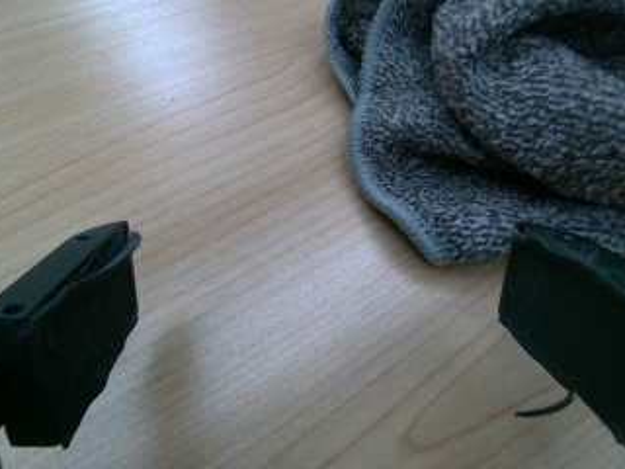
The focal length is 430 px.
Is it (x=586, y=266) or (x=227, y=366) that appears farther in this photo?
(x=227, y=366)

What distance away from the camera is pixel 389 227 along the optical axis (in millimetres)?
131

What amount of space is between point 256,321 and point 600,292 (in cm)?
7.5

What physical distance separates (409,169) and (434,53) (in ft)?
0.111

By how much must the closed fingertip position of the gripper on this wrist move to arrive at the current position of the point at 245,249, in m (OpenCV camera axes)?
(-0.020, -0.003, 0.011)

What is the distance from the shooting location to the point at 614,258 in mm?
77

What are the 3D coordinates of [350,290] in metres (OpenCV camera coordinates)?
(0.010, 0.016, 0.120)

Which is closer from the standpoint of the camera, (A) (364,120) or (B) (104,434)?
(B) (104,434)

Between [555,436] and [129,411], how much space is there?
101 millimetres

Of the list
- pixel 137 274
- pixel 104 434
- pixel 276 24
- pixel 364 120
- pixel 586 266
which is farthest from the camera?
pixel 276 24

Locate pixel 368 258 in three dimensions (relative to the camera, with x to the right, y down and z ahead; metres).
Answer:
(0.016, 0.007, 0.125)

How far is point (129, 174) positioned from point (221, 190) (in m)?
0.032

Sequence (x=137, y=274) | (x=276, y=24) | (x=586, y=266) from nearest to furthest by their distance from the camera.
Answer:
1. (x=586, y=266)
2. (x=137, y=274)
3. (x=276, y=24)

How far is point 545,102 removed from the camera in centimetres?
11.6

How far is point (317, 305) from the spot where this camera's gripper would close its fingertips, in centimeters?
1.3

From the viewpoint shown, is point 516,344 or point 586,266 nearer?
point 586,266

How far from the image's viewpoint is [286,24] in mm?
183

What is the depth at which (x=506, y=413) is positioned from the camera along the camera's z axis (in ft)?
0.347

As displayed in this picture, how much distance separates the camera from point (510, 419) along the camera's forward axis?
10.5 cm

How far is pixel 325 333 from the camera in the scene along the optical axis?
113 mm

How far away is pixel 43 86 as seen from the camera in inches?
6.18

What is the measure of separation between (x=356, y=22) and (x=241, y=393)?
0.139m

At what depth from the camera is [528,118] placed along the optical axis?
0.118 metres

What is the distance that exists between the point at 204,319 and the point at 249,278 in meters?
0.017

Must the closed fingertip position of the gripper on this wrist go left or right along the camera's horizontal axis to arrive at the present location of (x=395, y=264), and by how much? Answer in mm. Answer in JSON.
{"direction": "right", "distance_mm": 24}

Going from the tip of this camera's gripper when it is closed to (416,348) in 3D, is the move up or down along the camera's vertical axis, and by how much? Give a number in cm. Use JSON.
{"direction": "down", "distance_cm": 2.2}

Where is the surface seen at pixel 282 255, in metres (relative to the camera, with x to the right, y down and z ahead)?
(-0.009, 0.006, 0.125)
